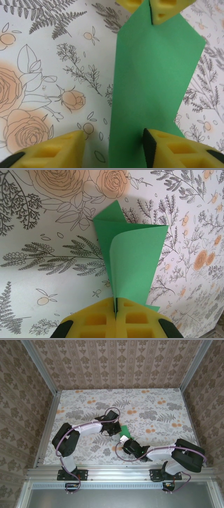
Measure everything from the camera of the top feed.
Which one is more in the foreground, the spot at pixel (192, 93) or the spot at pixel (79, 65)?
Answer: The spot at pixel (79, 65).
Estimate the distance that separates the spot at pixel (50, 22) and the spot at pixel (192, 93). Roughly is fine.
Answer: About 17 cm.
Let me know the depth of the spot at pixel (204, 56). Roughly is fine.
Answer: About 19 cm.
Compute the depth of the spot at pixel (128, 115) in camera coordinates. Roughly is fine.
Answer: About 10 cm.
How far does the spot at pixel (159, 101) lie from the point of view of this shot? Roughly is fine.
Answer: About 12 cm.
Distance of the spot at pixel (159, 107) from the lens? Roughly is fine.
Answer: About 12 cm.
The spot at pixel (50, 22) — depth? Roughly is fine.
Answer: About 13 cm.
